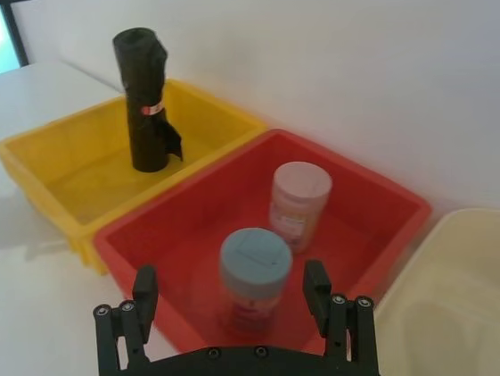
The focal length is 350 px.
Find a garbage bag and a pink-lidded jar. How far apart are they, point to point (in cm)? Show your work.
Garbage bag: at (140, 54), depth: about 32.8 cm
Pink-lidded jar: at (302, 184), depth: about 30.1 cm
Gap in the image plane: about 19.1 cm
Depth gap = 32.8 - 30.1 = 2.7 cm
Straight-line distance = sqrt(gap in the image plane^2 + depth gap^2) = sqrt(19.1^2 + 2.7^2) = 19.3 cm
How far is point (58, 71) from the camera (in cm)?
63.4
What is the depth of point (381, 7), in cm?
28.5
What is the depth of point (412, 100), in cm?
30.5
